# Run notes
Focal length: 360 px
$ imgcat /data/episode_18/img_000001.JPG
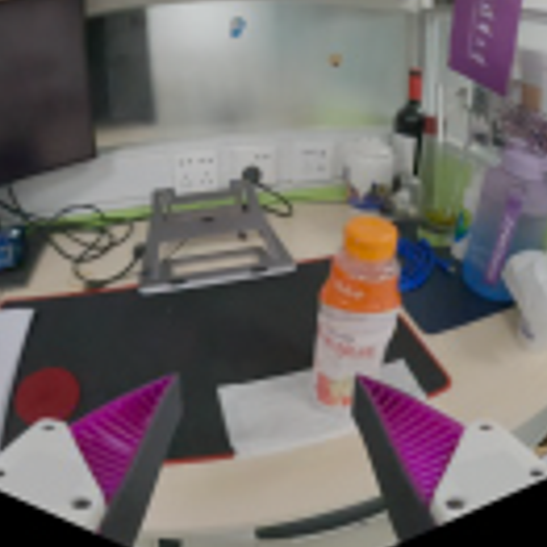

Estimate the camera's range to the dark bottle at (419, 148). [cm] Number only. 66.1
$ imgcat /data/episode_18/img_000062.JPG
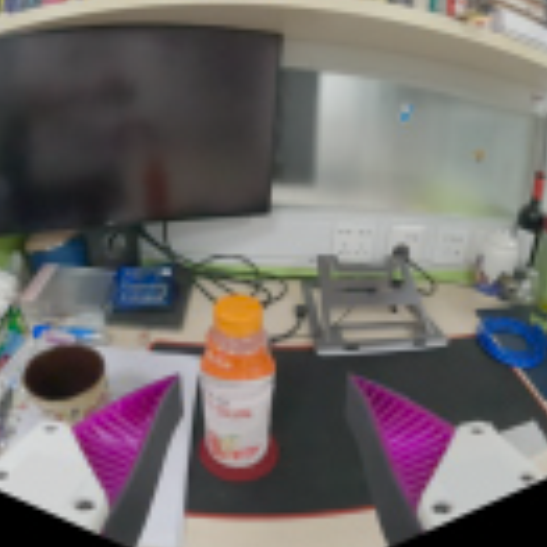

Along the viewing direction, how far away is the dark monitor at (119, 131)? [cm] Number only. 49.3
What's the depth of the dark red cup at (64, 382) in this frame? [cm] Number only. 35.1
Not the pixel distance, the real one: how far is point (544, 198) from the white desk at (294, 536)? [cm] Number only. 83.4
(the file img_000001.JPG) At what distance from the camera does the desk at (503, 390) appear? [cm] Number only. 34.0
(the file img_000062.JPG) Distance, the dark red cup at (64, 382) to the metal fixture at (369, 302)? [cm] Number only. 48.7
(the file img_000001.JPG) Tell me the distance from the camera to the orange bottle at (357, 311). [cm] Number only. 26.0
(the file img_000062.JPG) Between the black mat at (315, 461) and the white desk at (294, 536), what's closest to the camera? white desk
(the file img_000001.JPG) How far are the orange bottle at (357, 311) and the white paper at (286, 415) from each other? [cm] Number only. 14.9
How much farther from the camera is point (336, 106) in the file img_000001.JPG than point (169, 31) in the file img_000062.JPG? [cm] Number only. 24.2
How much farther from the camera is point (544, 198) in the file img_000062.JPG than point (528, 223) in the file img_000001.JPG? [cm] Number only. 28.4
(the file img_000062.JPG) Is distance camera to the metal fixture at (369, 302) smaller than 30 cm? no
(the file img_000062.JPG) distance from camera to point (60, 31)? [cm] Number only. 37.7
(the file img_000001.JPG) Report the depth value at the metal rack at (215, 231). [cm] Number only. 57.8
